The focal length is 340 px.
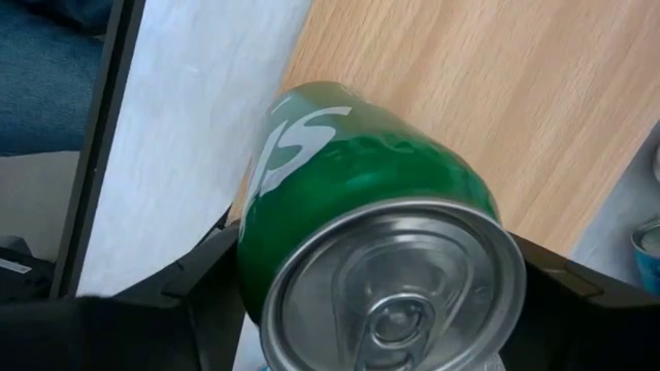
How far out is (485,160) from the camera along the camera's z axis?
185 mm

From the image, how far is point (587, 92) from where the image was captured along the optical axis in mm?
175

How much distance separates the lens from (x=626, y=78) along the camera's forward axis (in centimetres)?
17.4

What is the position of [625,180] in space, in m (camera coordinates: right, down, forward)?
(0.210, -0.003, 0.235)

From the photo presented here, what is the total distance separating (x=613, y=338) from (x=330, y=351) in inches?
2.32

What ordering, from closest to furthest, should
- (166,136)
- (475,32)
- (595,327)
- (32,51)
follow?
(595,327), (475,32), (166,136), (32,51)

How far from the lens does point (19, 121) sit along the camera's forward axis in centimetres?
33.7

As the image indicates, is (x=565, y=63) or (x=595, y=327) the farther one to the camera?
(x=565, y=63)

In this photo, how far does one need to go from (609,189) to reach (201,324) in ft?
0.721

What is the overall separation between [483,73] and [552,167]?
0.066 metres

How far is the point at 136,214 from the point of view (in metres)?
0.249

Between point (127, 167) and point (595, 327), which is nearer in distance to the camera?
point (595, 327)

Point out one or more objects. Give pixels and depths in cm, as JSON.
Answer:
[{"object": "green can", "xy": [361, 196], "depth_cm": 6.9}]

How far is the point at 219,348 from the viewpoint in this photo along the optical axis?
0.088 metres

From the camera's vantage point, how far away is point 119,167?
24.3 cm

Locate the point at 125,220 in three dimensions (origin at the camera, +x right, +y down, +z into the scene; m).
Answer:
(-0.152, 0.026, 0.250)

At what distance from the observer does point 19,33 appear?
1.074 ft

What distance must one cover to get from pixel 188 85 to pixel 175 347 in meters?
0.203
